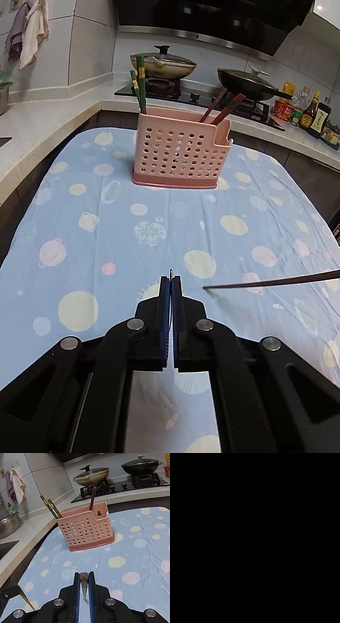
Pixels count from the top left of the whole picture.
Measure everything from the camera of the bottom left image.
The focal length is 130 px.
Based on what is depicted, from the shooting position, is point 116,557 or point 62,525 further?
point 62,525

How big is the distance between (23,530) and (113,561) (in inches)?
26.44

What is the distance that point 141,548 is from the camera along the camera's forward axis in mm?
401

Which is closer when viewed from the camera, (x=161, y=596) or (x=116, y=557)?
(x=161, y=596)

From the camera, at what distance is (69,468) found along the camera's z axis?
1.30 m

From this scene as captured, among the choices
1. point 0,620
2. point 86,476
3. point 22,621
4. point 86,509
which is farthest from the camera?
point 86,476

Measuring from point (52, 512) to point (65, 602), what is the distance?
1.344 feet

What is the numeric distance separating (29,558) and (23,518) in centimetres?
63.0

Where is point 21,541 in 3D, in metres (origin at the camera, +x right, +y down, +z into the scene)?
(-0.346, 0.016, 0.652)

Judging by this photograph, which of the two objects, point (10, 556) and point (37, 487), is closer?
point (10, 556)

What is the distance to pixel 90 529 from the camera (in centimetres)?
46.1

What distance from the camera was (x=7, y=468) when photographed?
84.6 cm

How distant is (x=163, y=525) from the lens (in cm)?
46.9

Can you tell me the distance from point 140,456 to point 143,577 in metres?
0.90

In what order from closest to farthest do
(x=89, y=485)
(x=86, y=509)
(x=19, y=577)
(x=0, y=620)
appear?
(x=0, y=620)
(x=86, y=509)
(x=19, y=577)
(x=89, y=485)

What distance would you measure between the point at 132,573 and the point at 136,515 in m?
0.35

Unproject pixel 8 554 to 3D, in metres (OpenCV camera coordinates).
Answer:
(-0.380, 0.077, 0.566)

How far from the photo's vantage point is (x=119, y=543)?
0.46 metres

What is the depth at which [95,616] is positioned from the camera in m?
0.07

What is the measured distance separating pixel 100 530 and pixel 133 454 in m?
1.06

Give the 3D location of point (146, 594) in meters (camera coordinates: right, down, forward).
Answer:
(0.144, 0.130, 0.260)

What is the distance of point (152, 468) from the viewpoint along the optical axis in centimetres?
78.0

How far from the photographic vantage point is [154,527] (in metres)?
0.47
